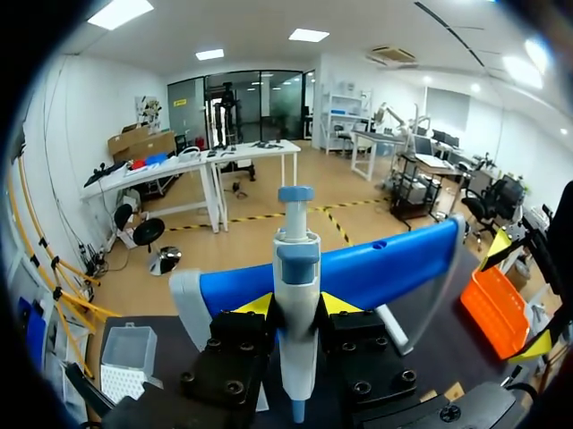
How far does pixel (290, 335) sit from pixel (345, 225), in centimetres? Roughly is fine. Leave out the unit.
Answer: 188
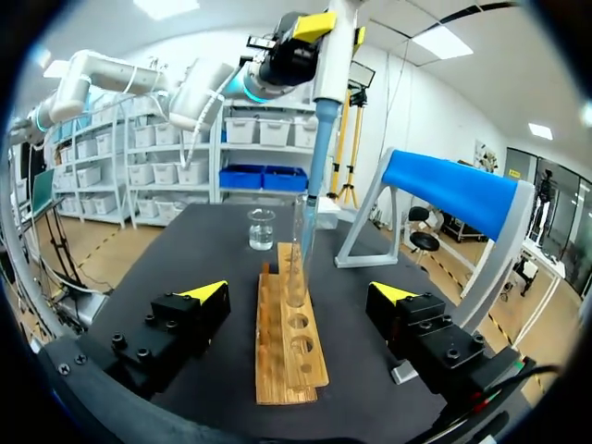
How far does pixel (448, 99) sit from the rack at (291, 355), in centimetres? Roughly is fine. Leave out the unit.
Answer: 393
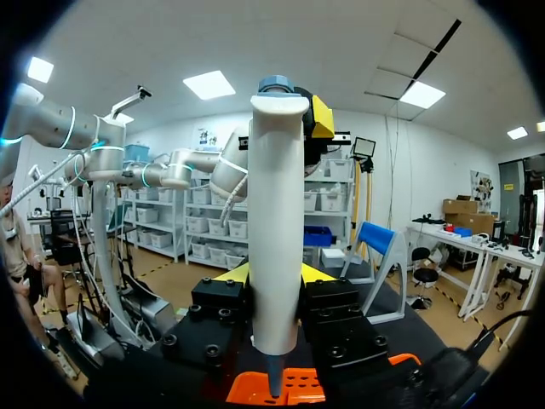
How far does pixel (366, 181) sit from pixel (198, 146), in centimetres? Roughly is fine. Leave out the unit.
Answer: 294
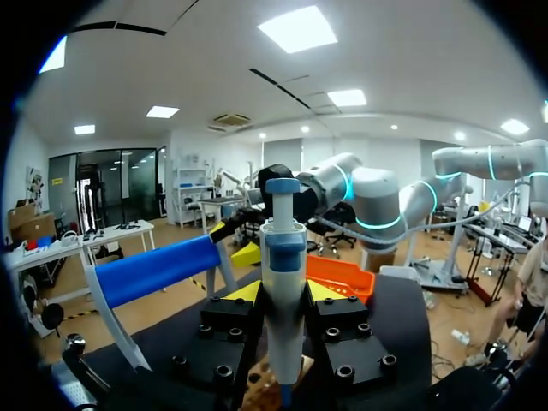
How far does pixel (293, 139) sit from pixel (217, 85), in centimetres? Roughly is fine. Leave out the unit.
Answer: 393
